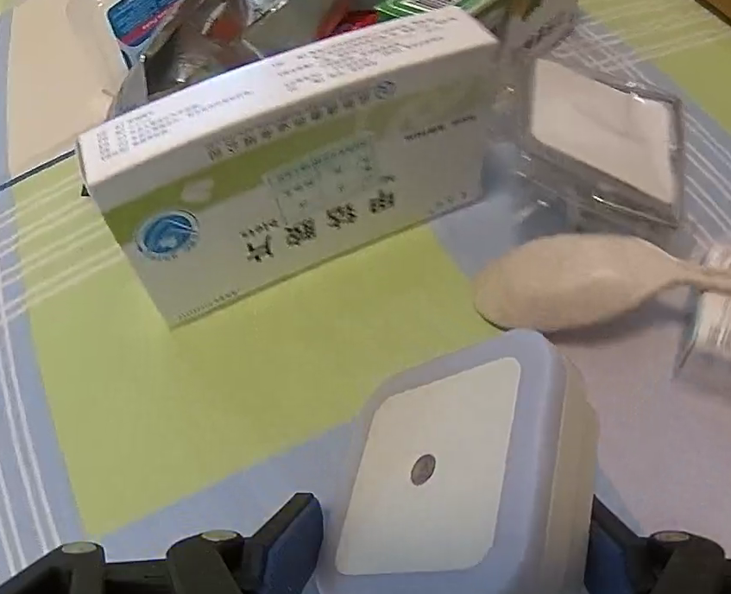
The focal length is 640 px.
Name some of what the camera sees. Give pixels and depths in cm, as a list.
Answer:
- large white medicine box (296, 165): 18.1 cm

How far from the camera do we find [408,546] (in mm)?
113

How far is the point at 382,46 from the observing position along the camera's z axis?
0.17 m

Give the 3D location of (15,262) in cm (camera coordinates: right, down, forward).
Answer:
(-14.3, -1.6, 23.6)

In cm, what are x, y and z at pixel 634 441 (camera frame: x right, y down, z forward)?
(8.2, 4.4, 18.2)

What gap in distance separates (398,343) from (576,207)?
0.07 metres

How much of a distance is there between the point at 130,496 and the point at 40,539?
0.04 meters

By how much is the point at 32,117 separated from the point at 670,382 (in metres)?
0.30

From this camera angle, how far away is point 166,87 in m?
0.20

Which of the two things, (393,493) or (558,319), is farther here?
(558,319)

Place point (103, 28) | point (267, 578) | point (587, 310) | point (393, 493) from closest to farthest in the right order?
point (267, 578), point (393, 493), point (587, 310), point (103, 28)

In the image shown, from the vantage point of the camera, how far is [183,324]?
213 mm

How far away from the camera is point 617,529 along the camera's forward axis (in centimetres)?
10.3

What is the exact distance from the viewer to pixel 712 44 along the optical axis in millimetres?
284

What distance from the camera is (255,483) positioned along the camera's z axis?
0.603 ft

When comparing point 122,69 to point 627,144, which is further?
point 122,69

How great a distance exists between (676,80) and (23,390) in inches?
11.98

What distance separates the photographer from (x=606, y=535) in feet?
0.34
